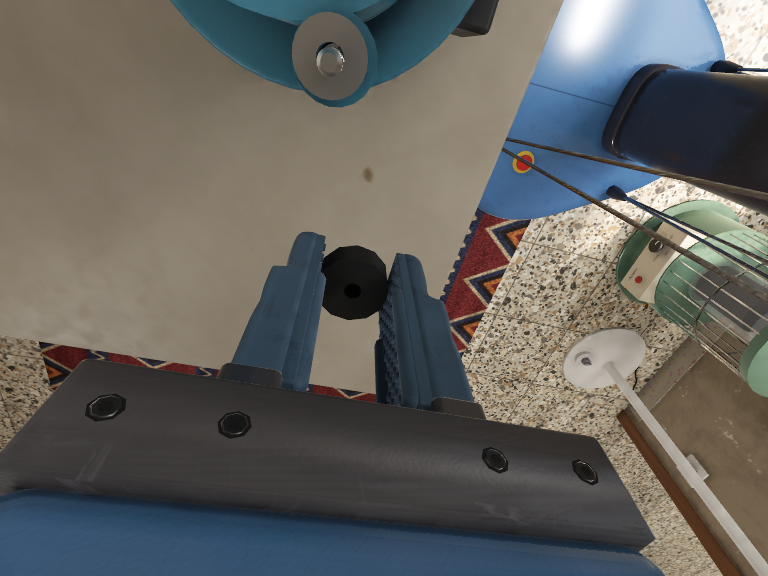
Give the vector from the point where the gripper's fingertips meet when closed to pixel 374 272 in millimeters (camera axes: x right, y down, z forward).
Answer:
(9, 0, -13)

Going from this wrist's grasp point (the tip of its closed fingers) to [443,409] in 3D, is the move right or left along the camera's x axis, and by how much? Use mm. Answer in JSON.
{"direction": "right", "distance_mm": 25}

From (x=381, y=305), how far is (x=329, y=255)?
2.8cm

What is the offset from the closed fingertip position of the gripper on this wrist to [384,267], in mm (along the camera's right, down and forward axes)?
(12, -2, -5)

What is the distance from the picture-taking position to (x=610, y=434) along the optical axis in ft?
5.96

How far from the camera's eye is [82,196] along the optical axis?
31.0 centimetres

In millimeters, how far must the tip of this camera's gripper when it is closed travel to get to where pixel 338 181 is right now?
181

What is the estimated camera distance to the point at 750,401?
1253mm

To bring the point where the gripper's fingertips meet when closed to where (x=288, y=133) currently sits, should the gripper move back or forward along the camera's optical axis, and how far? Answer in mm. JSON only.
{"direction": "forward", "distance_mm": 138}

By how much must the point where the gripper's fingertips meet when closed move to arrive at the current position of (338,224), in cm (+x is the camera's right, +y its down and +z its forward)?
(-2.8, -5.0, 18.0)

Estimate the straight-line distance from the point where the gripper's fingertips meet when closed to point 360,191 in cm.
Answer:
18.1

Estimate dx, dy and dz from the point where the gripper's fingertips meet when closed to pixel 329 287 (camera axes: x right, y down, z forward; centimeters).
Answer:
(-0.8, 0.6, -1.0)

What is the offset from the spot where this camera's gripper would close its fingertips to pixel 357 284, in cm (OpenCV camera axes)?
(0.2, 0.4, -1.1)

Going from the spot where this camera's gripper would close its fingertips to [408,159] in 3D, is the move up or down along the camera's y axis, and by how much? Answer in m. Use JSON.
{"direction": "up", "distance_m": 0.098}

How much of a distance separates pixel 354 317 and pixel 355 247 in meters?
0.03

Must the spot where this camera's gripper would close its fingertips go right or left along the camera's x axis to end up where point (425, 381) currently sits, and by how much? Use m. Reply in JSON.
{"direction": "right", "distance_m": 0.022}

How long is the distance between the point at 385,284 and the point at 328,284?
0.02 m

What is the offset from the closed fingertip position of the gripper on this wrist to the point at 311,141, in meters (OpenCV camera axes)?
(-0.044, -0.108, 0.142)

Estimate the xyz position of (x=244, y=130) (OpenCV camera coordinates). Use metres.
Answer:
(-0.106, -0.120, 0.288)

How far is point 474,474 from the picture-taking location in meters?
0.06
